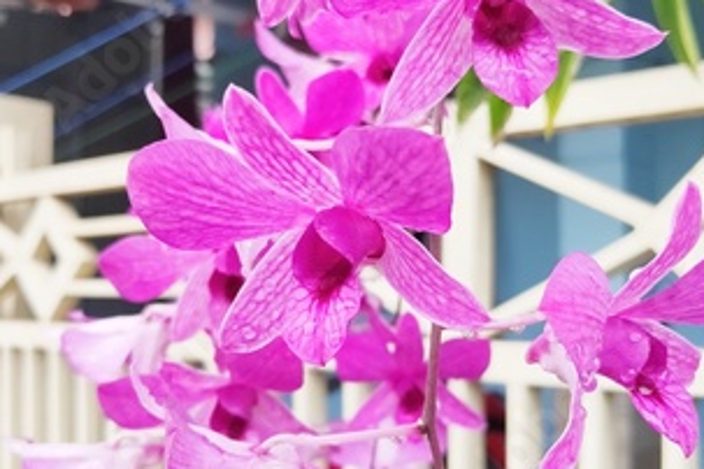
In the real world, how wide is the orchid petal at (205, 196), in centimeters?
2.0 centimetres
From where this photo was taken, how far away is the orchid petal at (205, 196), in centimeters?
30.6 centimetres
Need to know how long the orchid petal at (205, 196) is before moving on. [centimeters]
3.4 centimetres
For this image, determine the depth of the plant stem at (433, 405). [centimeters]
34.2 centimetres
